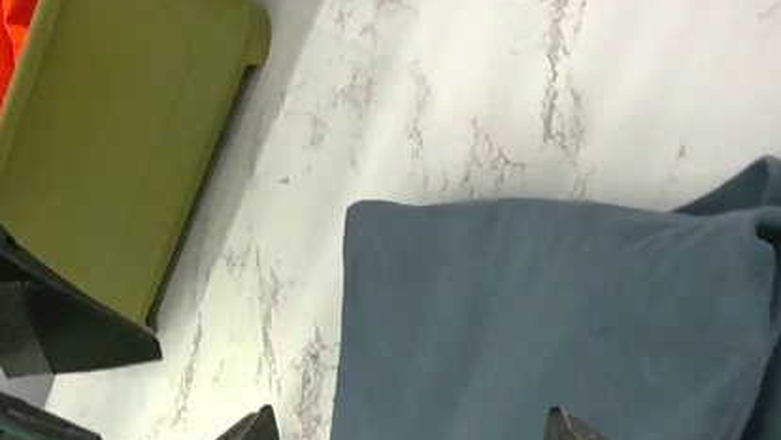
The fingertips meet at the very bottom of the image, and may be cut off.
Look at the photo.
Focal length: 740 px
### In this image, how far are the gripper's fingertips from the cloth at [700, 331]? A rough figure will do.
approx 0.12 m

